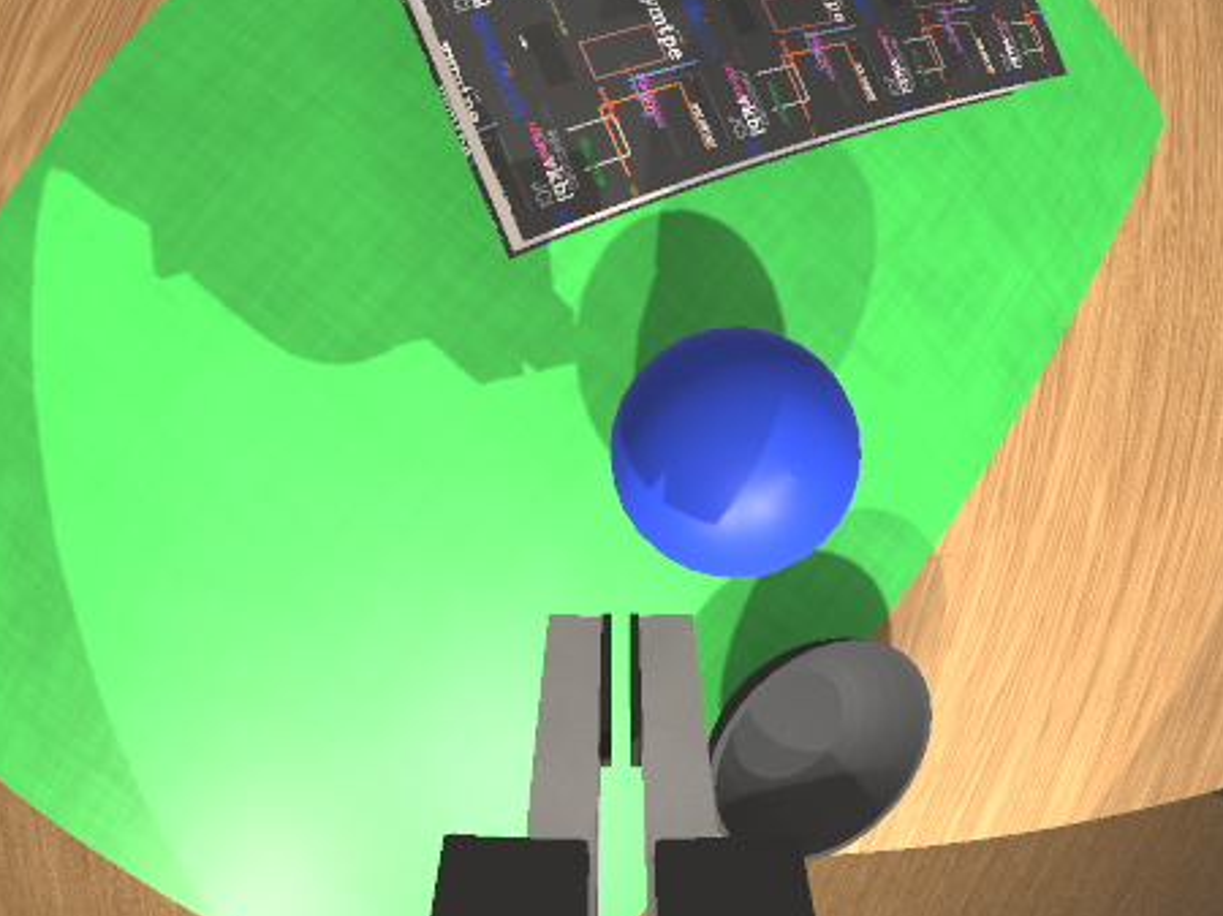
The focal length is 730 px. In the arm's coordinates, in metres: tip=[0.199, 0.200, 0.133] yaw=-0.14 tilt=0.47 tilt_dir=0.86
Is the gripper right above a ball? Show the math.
Ball: at (735, 452)
Spot straight below the gripper: (555, 544)
Gap right in the picture ≈ 0.029 m
Gap up in the picture ≈ 0.034 m
Picture right, in the arm's axes = (cos(yaw), sin(yaw)) = (cos(-0.14), sin(-0.14)) = (0.990, -0.140)
Picture up, in the arm's axes = (-sin(yaw), cos(yaw)) = (0.140, 0.990)
Move = gap right · picture right + gap up · picture up = 0.029 · (0.990, -0.140) + 0.034 · (0.140, 0.990) = (0.033, 0.030) m
Goal = tip + move = (0.199, 0.200) + (0.033, 0.030) = (0.232, 0.230) m
Distance to move = √(0.033² + 0.030²) = 0.045 m
Lined up (within 0.02 m)? 0.045 ≥ 0.02, so no
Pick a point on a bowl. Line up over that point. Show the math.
Bowl: at (819, 743)
Spot straight below the gripper: (555, 544)
Gap right in the picture ≈ 0.096 m
Gap up in the picture ≈ -0.083 m
Picture right, in the arm's axes = (cos(yaw), sin(yaw)) = (cos(-0.14), sin(-0.14)) = (0.990, -0.140)
Picture up, in the arm's axes = (-sin(yaw), cos(yaw)) = (0.140, 0.990)
Move = gap right · picture right + gap up · picture up = 0.096 · (0.990, -0.140) + (-0.083) · (0.140, 0.990) = (0.083, -0.096) m
Goal = tip + move = (0.199, 0.200) + (0.083, -0.096) = (0.282, 0.104) m
Distance to move = √(0.083² + (-0.096)²) = 0.127 m
Lined up before moving (within 0.02 m)? 0.127 ≥ 0.02, so no
